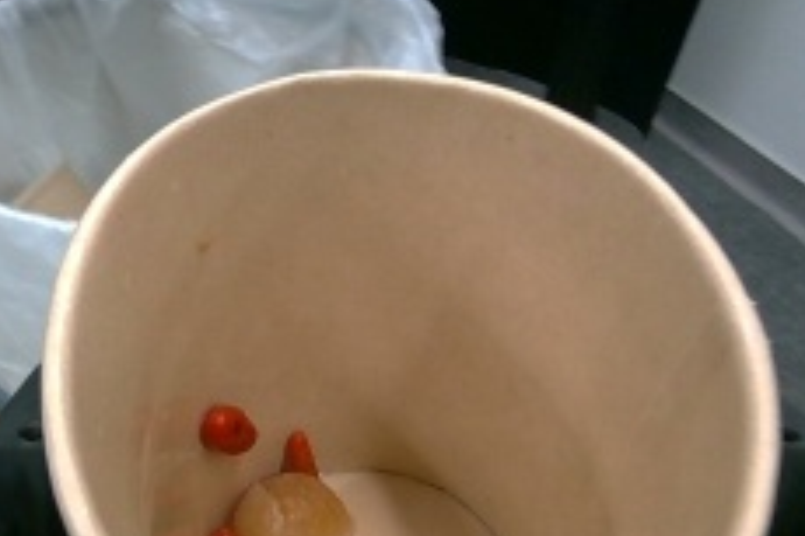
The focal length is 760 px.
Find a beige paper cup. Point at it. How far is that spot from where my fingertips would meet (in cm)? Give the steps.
Where the fingertips would meet: pixel (365, 352), depth ~ 11.2 cm
Beige paper cup: pixel (383, 260), depth ~ 12.0 cm
Forward = object depth - fingertip depth = 12.0 - 11.2 = 0.8 cm
Right of the fingertips ~ 0.3 cm
Down from the fingertips ~ -1.4 cm
Straight-line distance = sqrt(forward**2 + right**2 + down**2) = sqrt(0.8**2 + 0.3**2 + (-1.4)**2) = 1.6 cm
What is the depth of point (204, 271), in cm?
10.2
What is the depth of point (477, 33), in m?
1.683
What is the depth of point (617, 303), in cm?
9.1
